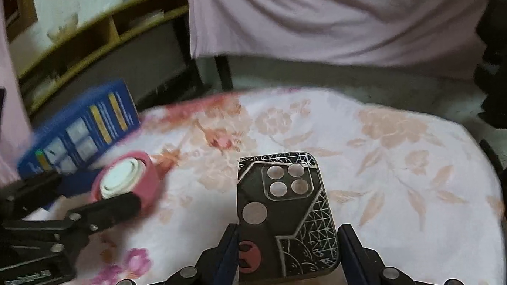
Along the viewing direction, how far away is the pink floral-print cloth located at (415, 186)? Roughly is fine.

Somewhere near 0.14m.

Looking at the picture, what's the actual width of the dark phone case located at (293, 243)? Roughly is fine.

The dark phone case located at (293, 243): about 0.05m.

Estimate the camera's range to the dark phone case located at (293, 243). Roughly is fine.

The dark phone case located at (293, 243) sits about 0.10m away.

